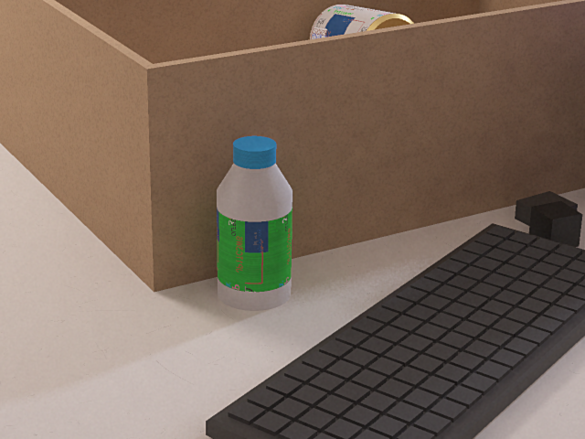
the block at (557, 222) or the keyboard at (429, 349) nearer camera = The keyboard
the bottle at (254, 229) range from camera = 0.92 m
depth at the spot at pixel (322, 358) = 0.85 m
